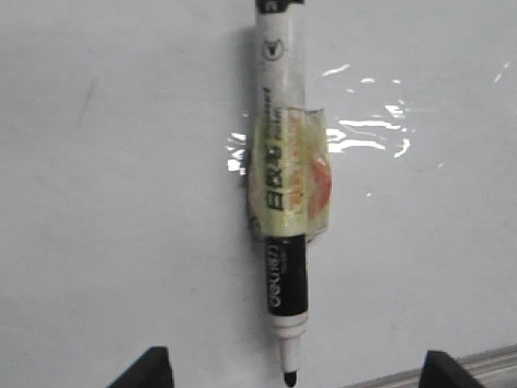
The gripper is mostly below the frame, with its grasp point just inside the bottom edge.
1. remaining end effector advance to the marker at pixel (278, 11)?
About 3.0 in
